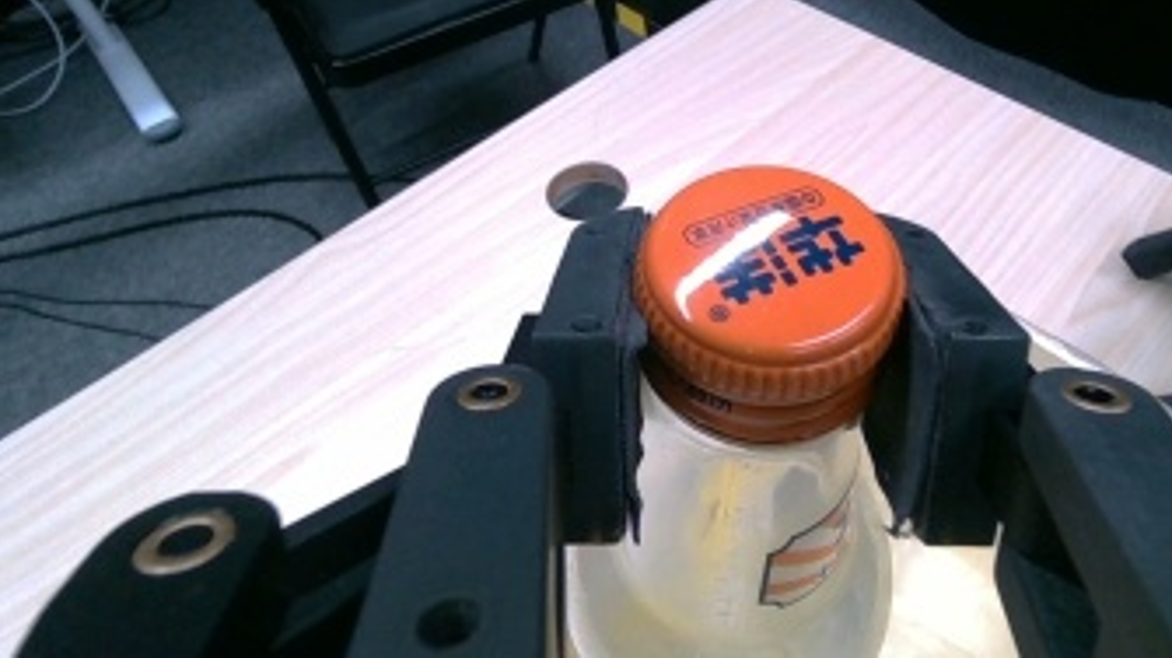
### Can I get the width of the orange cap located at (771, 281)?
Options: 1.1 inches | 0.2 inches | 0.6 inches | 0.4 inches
1.1 inches

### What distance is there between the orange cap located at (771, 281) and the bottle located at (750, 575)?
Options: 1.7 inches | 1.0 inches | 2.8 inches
1.7 inches

